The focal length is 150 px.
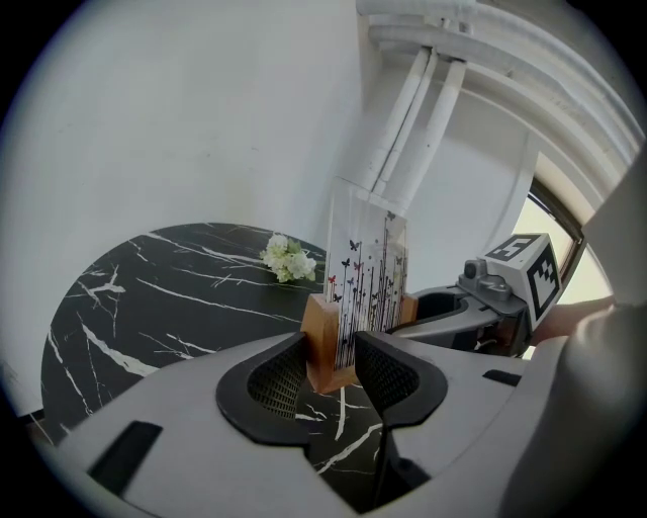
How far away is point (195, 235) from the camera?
37.0cm

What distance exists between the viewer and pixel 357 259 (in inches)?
4.38

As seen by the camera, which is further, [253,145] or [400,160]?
[400,160]

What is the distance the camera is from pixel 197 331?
0.178 m

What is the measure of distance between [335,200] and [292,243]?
10.94 inches

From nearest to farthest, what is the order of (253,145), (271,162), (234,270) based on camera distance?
(234,270)
(253,145)
(271,162)

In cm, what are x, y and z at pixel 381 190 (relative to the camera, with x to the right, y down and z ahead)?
(26.6, -32.1, 66.8)

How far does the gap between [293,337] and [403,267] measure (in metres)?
0.110

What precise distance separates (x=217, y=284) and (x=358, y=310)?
292mm

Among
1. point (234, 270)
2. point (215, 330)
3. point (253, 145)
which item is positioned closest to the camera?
point (215, 330)

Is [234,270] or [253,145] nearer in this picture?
[234,270]

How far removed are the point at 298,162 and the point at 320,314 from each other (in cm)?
74.7

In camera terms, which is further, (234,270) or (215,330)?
(234,270)

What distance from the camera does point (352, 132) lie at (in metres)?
0.787

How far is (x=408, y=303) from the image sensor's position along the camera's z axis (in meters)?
0.134

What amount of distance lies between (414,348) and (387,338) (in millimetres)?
21

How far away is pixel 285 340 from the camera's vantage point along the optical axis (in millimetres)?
94

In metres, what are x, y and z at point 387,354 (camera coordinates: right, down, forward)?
(0.035, 0.054, 0.074)

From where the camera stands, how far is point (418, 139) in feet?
1.730

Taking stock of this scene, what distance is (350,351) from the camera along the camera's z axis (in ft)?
0.353

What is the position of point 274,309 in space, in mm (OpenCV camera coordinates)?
(-100, 100, 282)

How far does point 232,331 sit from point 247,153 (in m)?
0.555

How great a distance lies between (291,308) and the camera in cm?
30.2
